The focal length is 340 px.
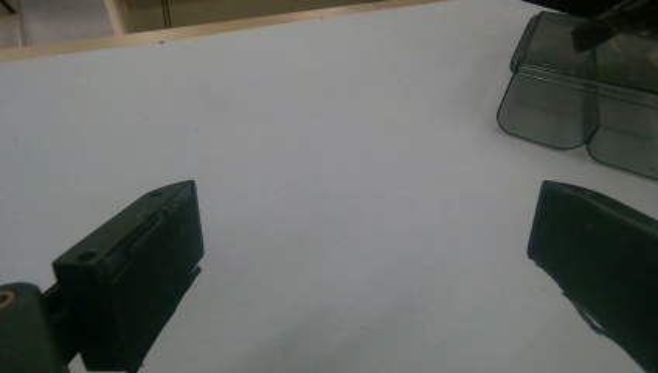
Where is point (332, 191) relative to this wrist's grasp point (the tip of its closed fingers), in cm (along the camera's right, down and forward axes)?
(-0.8, 0.1, 8.0)

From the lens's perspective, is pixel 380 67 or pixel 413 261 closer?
pixel 413 261

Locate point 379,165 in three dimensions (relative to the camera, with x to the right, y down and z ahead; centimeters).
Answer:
(3.2, -1.4, 21.5)

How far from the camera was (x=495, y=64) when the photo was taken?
0.365 m

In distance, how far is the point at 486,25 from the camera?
475 mm

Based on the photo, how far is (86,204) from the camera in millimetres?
172

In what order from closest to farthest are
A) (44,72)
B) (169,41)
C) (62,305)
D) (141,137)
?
(62,305) → (141,137) → (44,72) → (169,41)

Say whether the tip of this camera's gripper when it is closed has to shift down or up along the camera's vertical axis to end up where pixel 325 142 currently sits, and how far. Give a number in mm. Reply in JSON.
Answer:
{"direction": "up", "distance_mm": 32}

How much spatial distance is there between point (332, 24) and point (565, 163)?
1.068 feet

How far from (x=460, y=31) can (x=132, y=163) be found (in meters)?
0.425

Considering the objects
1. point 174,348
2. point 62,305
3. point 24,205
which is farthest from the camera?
point 24,205

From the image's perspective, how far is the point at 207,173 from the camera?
197mm

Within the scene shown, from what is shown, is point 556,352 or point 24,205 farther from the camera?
point 24,205

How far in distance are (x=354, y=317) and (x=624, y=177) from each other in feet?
0.685

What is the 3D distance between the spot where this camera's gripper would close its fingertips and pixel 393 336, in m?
0.062

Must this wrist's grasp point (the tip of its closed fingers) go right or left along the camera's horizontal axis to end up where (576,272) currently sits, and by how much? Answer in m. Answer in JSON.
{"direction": "right", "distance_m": 0.048}

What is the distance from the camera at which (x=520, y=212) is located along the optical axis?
7.47 inches

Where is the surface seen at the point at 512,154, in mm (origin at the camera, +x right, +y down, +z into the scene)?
(128, -22, 233)

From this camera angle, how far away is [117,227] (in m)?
0.065

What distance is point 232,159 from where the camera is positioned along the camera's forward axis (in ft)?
0.684

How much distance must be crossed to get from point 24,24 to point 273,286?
248.0 centimetres

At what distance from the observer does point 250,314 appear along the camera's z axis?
134 mm

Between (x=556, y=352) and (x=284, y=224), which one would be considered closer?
(x=556, y=352)

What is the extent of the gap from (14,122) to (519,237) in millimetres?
320

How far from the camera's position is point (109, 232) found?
6.3 cm

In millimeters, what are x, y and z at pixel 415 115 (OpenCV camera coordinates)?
(68, -56, 266)

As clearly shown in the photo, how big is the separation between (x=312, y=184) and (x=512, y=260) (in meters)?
0.111
